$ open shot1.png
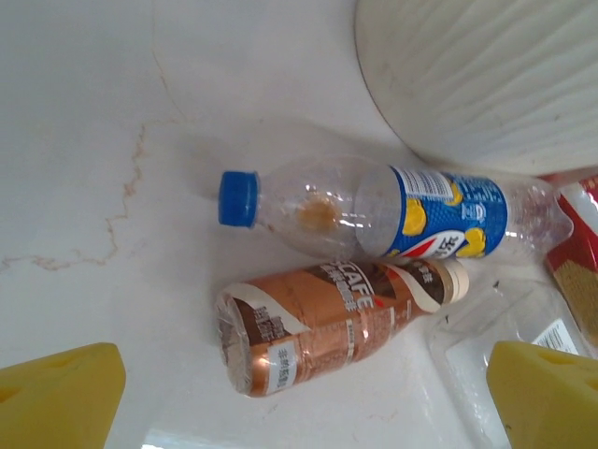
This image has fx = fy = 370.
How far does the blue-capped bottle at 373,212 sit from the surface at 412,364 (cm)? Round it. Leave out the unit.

12

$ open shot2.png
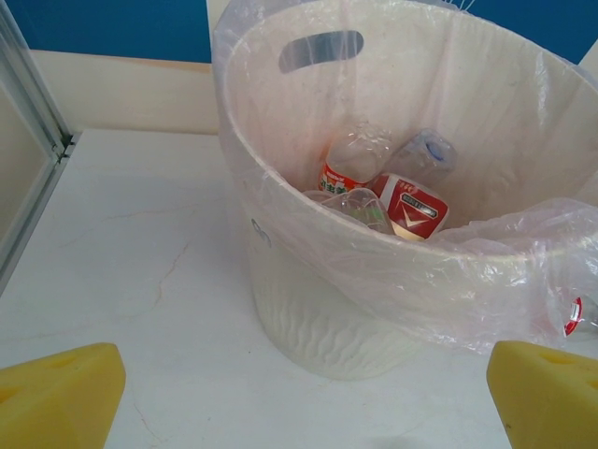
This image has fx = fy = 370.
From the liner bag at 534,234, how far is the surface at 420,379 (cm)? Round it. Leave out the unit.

30

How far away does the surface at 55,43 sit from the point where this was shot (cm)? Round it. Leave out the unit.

50

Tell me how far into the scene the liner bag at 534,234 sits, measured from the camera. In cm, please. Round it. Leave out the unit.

17

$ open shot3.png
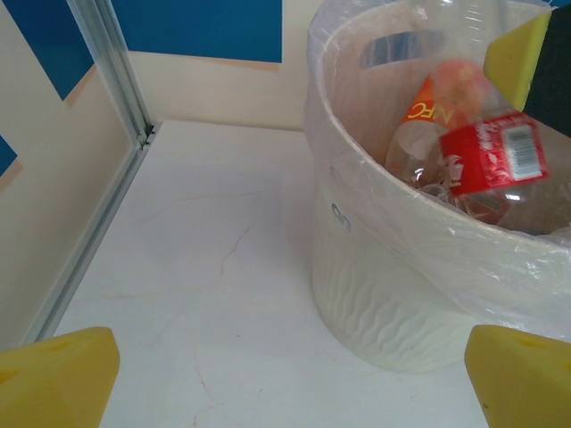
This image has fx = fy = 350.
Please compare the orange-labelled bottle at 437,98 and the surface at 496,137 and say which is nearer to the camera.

surface at 496,137

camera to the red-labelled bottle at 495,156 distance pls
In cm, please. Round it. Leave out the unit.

23

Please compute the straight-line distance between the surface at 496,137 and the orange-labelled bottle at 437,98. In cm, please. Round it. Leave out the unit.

8

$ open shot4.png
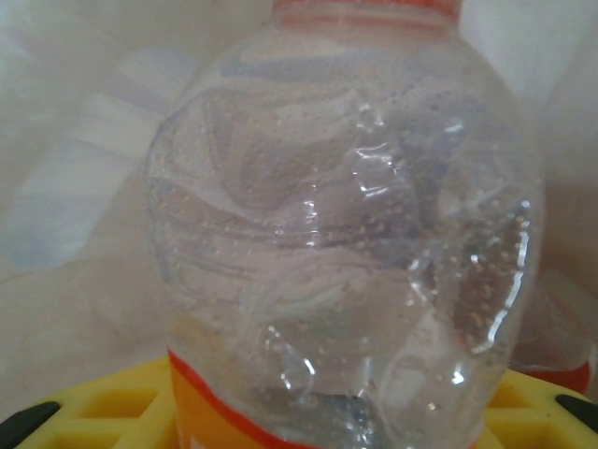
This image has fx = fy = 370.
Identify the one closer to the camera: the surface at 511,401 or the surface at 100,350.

surface at 511,401

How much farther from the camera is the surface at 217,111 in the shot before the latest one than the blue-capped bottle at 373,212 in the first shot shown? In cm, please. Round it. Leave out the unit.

43

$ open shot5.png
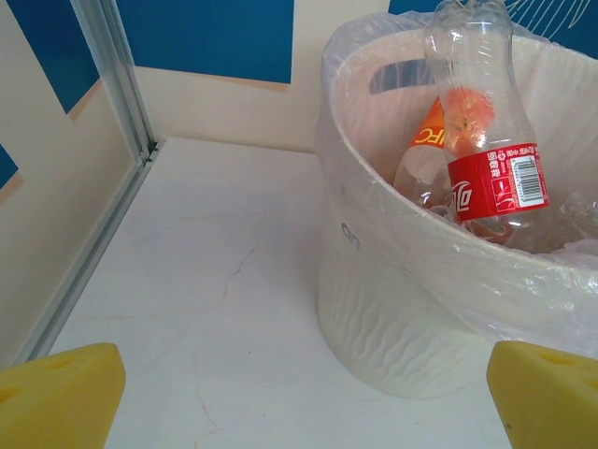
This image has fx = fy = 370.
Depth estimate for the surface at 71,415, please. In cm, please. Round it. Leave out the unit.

8

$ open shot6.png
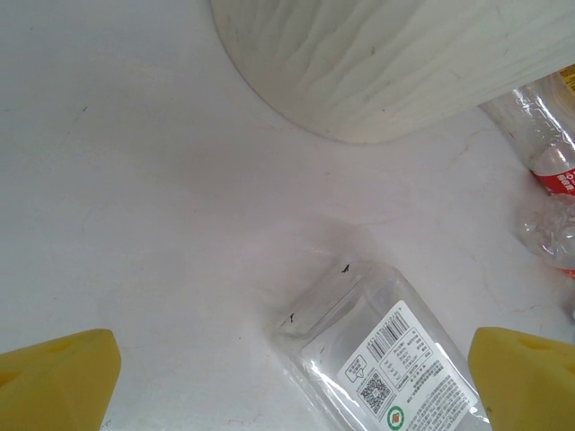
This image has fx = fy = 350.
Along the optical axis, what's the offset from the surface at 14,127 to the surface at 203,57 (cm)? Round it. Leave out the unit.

4

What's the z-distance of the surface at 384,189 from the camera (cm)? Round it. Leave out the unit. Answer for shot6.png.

28

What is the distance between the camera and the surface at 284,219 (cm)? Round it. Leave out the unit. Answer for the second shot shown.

18

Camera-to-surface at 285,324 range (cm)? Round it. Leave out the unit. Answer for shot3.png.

43

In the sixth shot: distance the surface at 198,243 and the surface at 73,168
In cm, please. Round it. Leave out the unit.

8

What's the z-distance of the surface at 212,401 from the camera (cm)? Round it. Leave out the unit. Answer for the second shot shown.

38

